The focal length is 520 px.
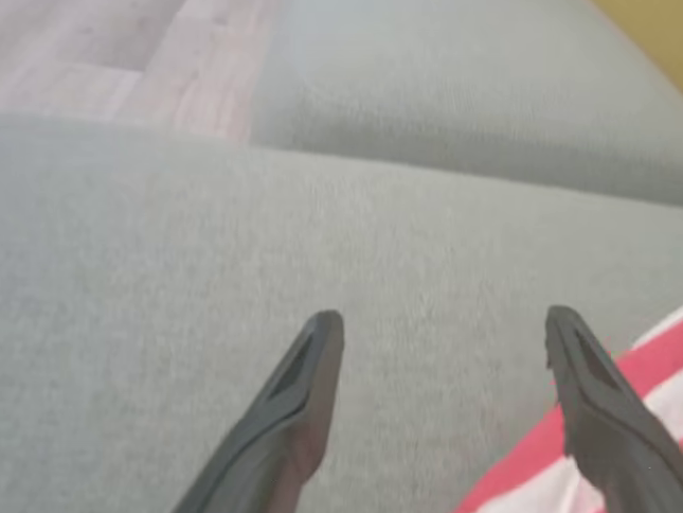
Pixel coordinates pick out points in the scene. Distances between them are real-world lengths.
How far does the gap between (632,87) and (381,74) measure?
32.3 cm

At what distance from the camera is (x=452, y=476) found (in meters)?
0.18

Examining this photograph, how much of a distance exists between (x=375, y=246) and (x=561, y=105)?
0.36 metres

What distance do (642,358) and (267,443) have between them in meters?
0.19

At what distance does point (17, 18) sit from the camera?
121.3 cm

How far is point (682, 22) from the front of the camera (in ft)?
2.40

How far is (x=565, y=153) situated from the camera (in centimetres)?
50.2

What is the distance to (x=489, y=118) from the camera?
49.7 centimetres

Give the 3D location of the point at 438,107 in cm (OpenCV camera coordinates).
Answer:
(9.3, -14.3, 49.4)

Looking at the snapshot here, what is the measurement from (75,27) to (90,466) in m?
1.27

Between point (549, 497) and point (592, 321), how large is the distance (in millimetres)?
132

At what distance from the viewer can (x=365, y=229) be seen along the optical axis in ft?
0.96

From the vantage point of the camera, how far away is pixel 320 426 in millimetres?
87

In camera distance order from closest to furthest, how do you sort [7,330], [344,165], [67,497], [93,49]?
1. [67,497]
2. [7,330]
3. [344,165]
4. [93,49]

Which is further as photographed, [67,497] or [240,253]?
[240,253]

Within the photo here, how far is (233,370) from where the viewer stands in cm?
21.3

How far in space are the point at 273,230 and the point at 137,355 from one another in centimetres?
9.5

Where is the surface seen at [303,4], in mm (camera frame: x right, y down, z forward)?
(-42, -294, 634)

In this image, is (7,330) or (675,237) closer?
(7,330)

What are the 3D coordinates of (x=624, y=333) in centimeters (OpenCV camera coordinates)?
(14.6, 4.0, 24.7)

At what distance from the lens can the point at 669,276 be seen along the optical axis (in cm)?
29.3

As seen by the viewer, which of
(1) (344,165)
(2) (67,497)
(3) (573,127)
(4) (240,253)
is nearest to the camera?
(2) (67,497)

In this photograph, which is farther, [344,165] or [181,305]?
[344,165]
